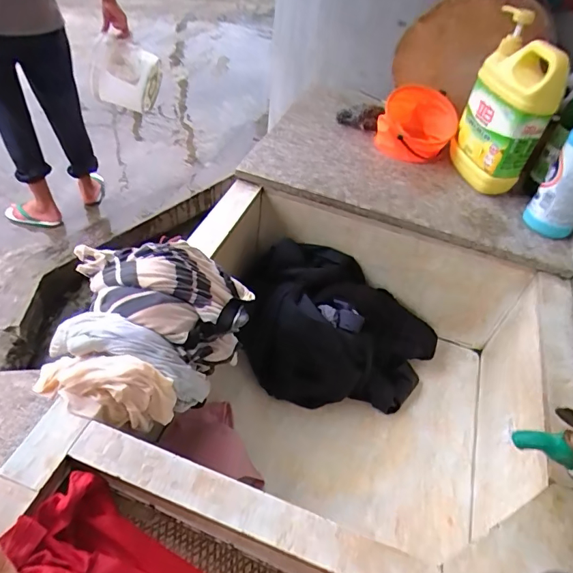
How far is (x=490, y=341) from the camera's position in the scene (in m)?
0.798

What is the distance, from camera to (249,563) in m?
0.417

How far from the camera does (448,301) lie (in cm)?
77.2

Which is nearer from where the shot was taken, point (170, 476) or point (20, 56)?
point (170, 476)

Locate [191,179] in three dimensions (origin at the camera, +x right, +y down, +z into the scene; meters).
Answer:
(-0.500, -0.565, 2.325)

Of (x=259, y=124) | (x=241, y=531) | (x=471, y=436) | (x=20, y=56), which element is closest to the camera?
(x=241, y=531)

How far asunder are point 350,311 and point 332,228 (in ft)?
0.498

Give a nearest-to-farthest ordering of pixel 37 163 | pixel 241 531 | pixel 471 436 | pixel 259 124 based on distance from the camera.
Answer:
pixel 241 531
pixel 471 436
pixel 37 163
pixel 259 124

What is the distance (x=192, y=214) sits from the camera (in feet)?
6.764

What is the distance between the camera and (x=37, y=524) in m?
0.374

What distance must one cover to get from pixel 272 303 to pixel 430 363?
0.315 m

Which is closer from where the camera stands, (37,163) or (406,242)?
(406,242)

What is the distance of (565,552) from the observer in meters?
0.407

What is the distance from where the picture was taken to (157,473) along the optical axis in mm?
411

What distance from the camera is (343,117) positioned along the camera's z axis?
0.876m

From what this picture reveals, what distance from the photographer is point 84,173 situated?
6.129ft

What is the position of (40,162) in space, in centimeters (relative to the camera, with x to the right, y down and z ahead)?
(-93.1, -47.1, 167.3)

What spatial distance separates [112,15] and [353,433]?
4.784ft

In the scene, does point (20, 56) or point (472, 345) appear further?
point (20, 56)

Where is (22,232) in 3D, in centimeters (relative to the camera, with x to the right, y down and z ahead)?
(-109.4, -22.2, 183.0)

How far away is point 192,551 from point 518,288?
606 mm

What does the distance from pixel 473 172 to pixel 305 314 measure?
41.1cm

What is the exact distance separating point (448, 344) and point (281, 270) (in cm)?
35.3
